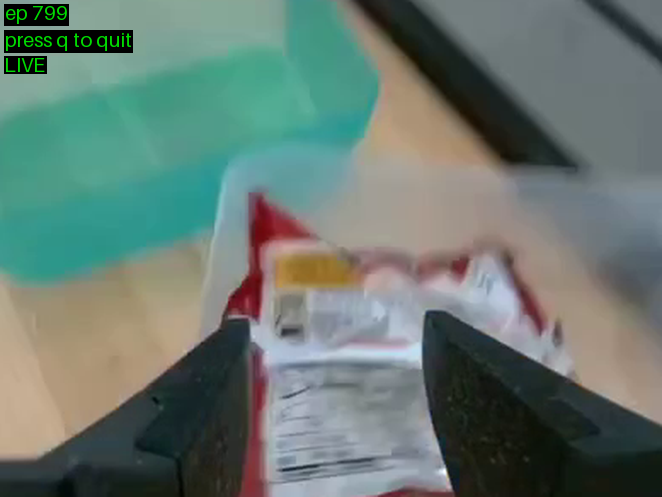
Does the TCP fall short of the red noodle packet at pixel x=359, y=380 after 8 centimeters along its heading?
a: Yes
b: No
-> b: No
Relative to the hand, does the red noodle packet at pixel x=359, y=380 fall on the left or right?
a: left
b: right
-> b: right
